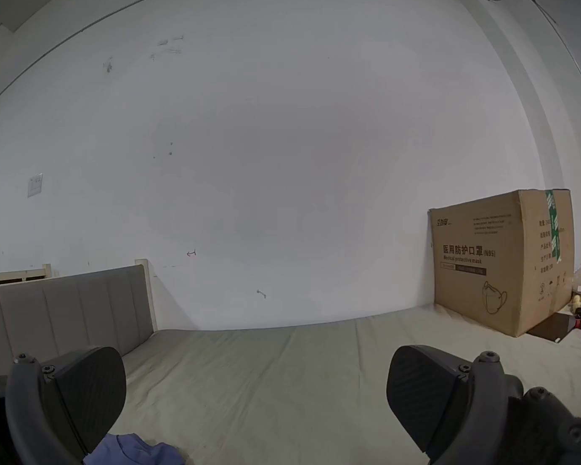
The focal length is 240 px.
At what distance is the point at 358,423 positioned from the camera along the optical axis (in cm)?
40.1

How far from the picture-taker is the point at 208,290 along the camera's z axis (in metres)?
1.111

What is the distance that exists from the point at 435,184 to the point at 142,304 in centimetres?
164.8

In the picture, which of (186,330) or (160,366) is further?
(186,330)

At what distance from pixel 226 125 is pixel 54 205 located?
4.412 ft

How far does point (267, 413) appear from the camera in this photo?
1.512 feet

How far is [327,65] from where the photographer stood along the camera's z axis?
116.5cm

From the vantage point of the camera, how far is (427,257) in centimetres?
115.6

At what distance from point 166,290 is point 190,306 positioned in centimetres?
15.5

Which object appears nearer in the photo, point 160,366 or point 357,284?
point 160,366

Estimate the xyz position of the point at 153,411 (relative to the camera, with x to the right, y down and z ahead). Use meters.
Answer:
(-0.327, 0.462, 0.421)

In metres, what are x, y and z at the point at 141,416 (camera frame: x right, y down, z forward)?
(-0.346, 0.463, 0.390)

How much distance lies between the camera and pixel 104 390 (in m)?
0.053

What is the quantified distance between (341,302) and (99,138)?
1.742 meters

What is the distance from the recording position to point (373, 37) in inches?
46.35

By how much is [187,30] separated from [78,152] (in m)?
1.140

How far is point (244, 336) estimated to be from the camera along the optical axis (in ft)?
3.248

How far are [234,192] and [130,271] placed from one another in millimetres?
632

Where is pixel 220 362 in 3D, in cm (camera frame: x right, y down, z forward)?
(-23.2, 46.0, 73.0)

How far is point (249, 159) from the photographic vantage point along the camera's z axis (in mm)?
1137

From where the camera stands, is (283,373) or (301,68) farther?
(301,68)
